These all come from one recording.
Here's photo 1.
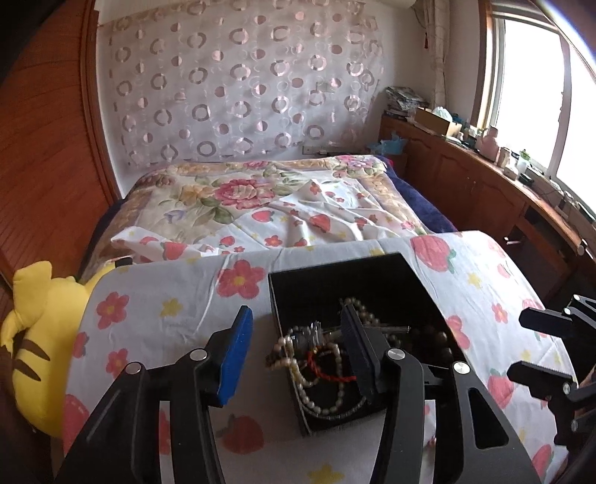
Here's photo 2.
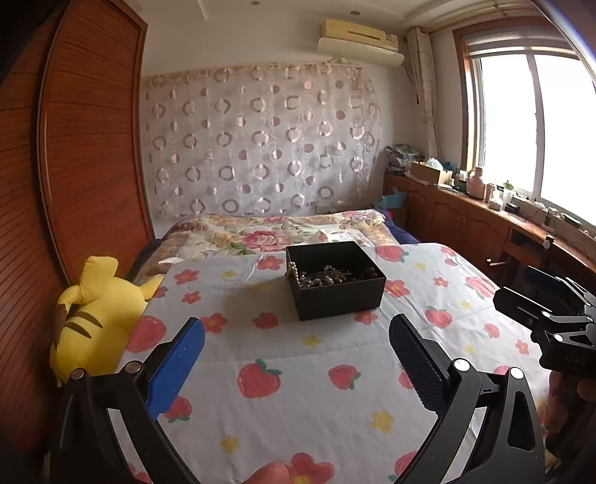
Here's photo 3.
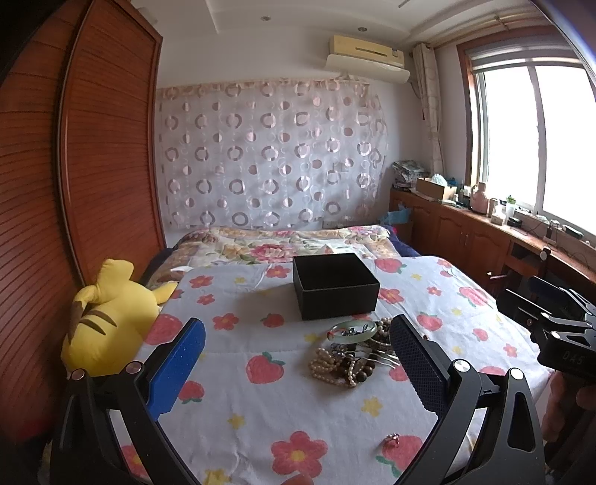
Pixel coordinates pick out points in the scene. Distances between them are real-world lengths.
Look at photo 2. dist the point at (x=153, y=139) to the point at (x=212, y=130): 593 mm.
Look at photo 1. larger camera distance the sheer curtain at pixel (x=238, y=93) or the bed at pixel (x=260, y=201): The sheer curtain.
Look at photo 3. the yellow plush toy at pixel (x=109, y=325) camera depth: 424 mm.
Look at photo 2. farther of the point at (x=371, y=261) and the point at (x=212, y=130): The point at (x=212, y=130).
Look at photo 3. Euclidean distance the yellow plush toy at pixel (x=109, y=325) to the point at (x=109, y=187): 613 mm.
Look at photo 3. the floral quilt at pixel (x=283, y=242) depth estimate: 1405 mm.
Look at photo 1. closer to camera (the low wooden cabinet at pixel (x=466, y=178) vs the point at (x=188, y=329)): The point at (x=188, y=329).
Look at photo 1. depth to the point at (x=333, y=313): 216 mm.
